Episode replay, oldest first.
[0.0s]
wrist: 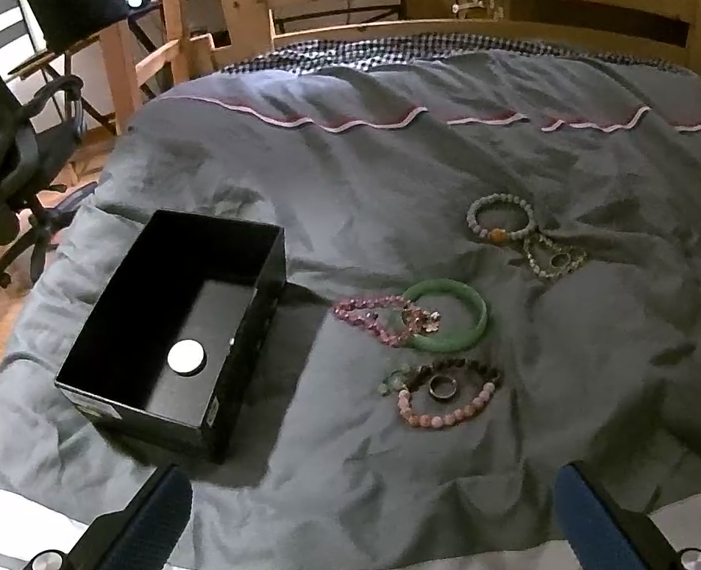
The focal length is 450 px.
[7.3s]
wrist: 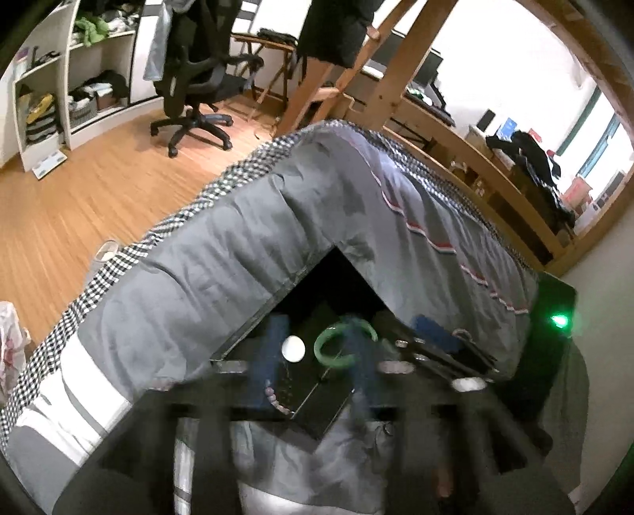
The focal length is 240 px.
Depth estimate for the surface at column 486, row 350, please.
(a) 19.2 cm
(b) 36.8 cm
b

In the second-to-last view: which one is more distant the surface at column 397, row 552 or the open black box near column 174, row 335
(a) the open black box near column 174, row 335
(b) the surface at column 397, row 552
a

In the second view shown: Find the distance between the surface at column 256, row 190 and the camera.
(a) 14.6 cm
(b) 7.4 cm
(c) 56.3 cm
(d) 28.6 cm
d

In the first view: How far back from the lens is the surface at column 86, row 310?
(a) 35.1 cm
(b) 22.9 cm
a

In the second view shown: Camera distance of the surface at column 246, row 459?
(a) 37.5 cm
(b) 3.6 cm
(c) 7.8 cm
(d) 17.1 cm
d

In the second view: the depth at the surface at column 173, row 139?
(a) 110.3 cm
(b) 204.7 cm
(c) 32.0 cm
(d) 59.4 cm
a

